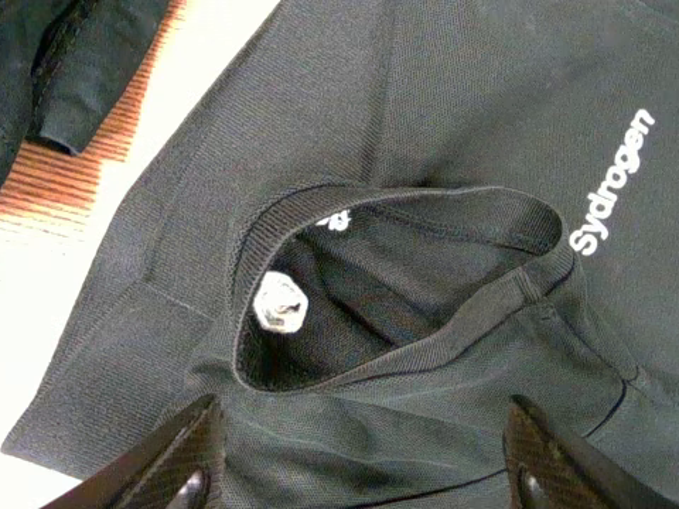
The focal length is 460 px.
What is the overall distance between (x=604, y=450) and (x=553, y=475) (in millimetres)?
135

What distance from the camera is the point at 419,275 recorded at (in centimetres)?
16.0

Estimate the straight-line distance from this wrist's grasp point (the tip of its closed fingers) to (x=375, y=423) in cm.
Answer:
6.8

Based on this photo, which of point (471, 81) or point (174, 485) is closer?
point (174, 485)

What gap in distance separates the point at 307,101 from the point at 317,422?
108mm

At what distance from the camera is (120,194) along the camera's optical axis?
0.554 feet

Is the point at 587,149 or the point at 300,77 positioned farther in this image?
the point at 587,149

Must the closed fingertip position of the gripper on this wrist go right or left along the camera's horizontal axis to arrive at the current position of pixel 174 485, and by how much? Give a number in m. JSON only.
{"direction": "left", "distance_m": 0.031}

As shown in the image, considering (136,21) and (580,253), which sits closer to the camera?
(136,21)

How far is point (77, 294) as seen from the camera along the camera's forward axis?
171 millimetres

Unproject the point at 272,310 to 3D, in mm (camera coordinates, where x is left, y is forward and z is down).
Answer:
(19, 135, 16)

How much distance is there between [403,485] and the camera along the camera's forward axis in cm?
16.7

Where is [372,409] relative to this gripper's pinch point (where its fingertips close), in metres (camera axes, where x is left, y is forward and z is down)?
(-0.006, 0.062, 0.019)

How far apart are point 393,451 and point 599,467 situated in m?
0.107

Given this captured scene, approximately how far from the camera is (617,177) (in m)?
0.181

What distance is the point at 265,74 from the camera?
5.98 inches

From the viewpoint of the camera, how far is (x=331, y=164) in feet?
0.513

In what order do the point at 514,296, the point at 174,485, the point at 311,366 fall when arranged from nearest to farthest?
the point at 174,485 → the point at 311,366 → the point at 514,296

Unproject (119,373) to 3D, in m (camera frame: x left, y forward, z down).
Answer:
(0.073, 0.157, 0.040)

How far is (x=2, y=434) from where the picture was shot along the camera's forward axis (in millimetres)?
172

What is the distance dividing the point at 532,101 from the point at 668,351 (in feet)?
0.395

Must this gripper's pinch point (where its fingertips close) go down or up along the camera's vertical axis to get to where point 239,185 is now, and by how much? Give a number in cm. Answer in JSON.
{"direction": "up", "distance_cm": 5.6}

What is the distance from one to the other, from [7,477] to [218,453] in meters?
0.131

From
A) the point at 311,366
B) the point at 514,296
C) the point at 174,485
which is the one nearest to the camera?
the point at 174,485

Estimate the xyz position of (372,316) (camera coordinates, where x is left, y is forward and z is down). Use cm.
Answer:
(-1.1, 15.5, 2.1)

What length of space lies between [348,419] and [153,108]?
0.426ft

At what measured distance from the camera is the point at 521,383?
0.158 m
